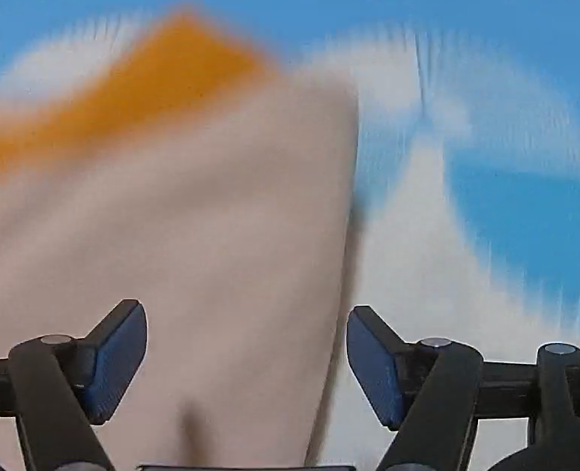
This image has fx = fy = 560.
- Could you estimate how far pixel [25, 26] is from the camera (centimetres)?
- Approximately 61.2 cm.
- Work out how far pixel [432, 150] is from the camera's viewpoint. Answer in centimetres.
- The depth is 43.2 cm.
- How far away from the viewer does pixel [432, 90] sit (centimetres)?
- It's 48.5 cm away.
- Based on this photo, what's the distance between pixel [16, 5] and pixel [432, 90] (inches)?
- They're about 22.0 in apart.
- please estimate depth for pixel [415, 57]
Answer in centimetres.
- About 51.8 cm.
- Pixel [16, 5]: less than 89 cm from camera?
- yes
